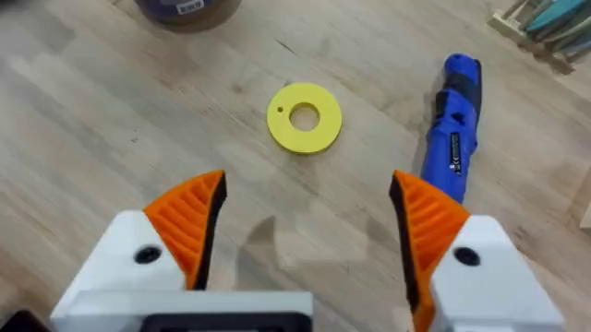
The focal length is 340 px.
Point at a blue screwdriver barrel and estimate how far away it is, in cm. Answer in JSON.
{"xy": [452, 143], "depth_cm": 37.5}
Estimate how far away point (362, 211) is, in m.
0.40
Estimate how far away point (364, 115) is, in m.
0.42
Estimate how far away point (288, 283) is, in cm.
37.0
